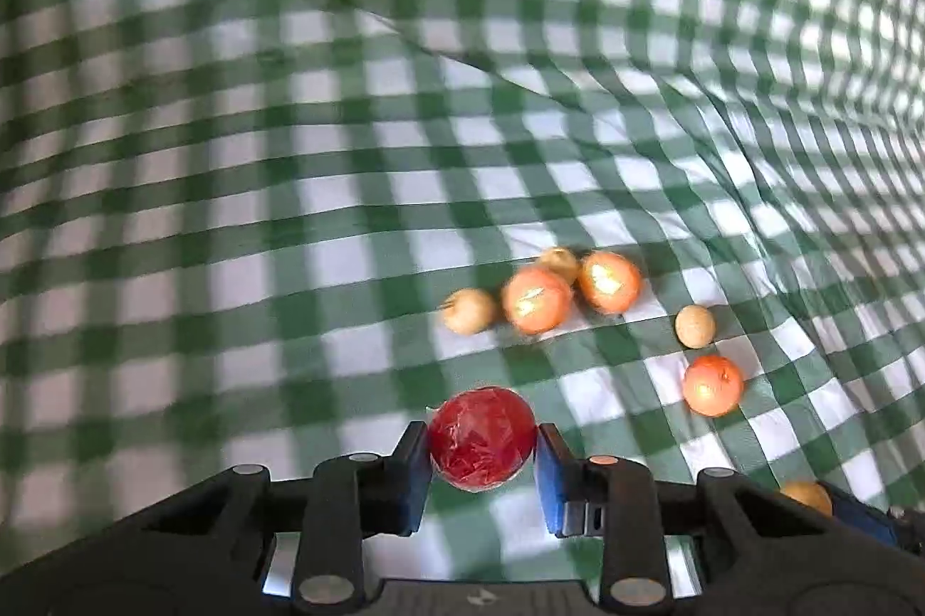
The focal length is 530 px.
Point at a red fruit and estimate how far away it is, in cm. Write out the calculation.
Pixel: (481, 438)
Edge pixels: (471, 390), (495, 487)
Span in the image = sqrt((495 - 471)^2 + (487 - 390)^2) = 100 px
Actual span ≈ 2.7 cm
Depth = focal length * actual span / span in the image = 530 * 2.7 / 100 = 14.3 cm
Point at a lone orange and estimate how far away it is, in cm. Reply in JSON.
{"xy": [713, 385], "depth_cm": 28.4}
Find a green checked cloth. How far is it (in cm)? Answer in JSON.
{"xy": [216, 189], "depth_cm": 31.4}
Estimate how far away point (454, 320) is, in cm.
29.1
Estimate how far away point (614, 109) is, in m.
0.432
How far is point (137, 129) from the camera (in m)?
0.329
